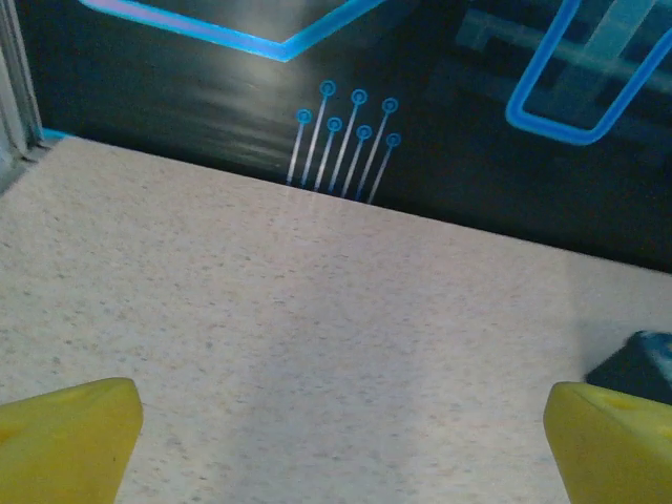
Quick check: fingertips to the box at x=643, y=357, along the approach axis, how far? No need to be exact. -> 21 cm
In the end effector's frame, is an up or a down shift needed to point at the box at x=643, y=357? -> down
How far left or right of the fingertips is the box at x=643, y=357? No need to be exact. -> right by 26 cm
